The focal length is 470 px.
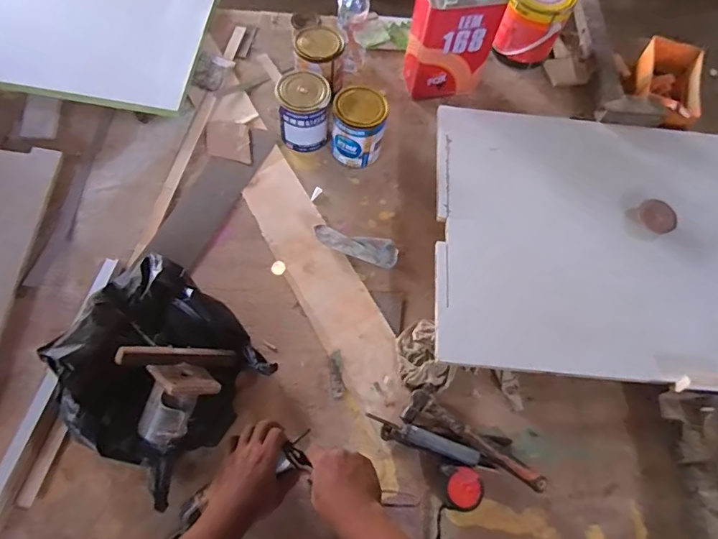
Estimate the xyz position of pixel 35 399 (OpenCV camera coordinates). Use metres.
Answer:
(-0.515, 0.208, 0.746)

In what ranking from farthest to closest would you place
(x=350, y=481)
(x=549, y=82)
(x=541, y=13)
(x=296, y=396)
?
(x=549, y=82) > (x=541, y=13) > (x=296, y=396) > (x=350, y=481)

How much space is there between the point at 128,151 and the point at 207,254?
30.6cm

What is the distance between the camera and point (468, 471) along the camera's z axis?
74.8 centimetres

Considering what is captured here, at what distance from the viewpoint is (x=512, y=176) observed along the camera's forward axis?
91.9 centimetres

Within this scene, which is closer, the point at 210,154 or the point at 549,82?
the point at 210,154

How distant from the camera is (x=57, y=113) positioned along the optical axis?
101.0cm

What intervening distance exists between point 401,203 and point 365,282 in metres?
0.202

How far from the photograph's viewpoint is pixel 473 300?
0.823 metres

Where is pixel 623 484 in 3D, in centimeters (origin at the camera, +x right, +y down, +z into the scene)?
(44.6, 36.3, 79.0)

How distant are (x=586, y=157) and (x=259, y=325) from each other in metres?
0.714

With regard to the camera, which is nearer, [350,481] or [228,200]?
[350,481]

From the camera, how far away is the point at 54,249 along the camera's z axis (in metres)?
0.870

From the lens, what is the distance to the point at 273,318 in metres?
0.867

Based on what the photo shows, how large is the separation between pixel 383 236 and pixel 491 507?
52.1cm

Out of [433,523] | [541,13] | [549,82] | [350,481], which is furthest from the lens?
[549,82]

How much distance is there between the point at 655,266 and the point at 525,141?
1.120 ft

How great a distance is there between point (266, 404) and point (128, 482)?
0.769 feet

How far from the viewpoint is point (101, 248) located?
2.897 ft

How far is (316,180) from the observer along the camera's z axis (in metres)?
0.994

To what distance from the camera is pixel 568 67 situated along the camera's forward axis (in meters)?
1.158

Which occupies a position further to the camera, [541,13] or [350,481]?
[541,13]

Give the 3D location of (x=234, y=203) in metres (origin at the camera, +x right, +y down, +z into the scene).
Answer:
(-0.252, -0.134, 0.948)
